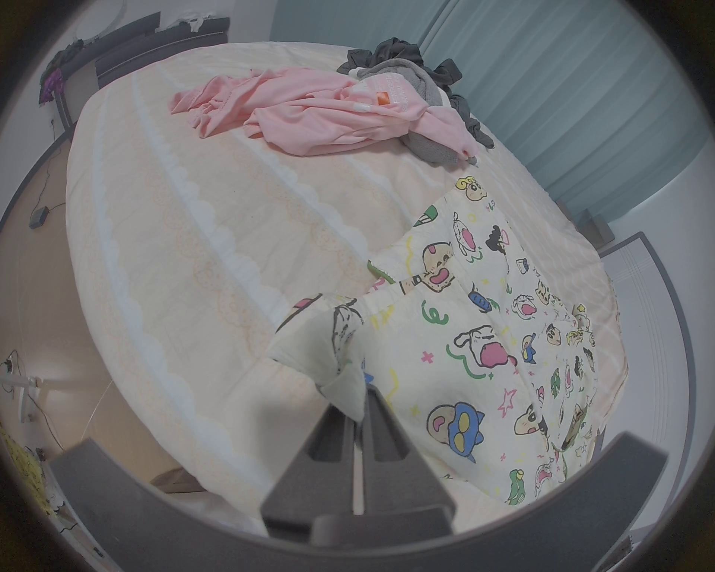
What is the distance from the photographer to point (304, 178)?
6.05 inches

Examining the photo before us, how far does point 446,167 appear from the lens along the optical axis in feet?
0.82

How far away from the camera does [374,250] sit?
149mm

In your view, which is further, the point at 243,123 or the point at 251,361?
the point at 243,123

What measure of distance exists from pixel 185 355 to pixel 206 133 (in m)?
0.20

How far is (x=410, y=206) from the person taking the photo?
184 mm

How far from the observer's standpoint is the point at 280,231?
0.13m

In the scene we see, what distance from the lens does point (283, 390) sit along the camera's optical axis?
94 mm

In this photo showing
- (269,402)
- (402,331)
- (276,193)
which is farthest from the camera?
(276,193)

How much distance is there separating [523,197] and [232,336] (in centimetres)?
66.5

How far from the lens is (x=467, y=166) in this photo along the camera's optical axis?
29.0 cm

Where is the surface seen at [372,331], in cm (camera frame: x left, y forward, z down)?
(-0.9, 10.9, 2.6)

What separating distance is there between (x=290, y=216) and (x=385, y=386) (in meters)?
0.13

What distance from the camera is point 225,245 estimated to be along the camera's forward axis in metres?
0.11

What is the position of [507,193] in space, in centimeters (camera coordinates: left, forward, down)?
(-33.5, 33.3, -20.4)

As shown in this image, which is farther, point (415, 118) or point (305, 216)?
point (415, 118)

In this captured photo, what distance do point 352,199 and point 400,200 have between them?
0.174 ft

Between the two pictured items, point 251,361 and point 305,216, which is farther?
point 305,216

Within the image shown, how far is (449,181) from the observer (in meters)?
0.23

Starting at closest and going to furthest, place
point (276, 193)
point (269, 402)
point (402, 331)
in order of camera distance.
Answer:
1. point (269, 402)
2. point (402, 331)
3. point (276, 193)

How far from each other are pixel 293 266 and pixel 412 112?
21.3cm

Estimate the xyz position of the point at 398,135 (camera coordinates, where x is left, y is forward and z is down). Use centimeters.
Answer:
(-4.9, 19.0, -17.8)

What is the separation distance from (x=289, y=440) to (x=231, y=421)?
3.4 cm
